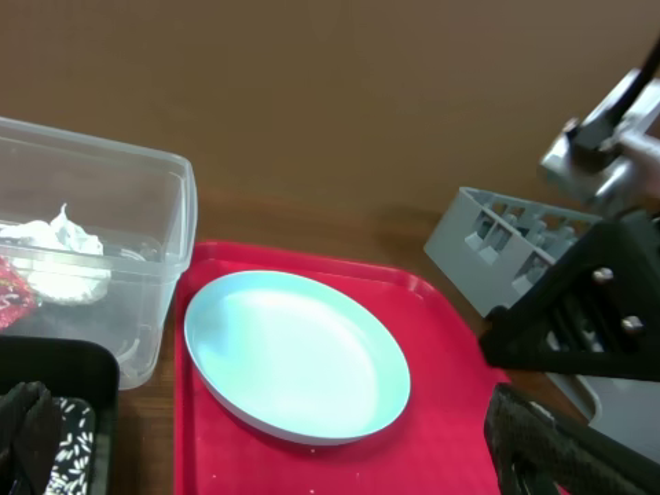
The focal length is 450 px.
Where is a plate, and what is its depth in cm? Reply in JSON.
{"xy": [297, 356], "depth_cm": 36.9}
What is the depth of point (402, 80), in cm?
59.1
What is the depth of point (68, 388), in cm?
27.4
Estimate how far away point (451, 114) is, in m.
0.629
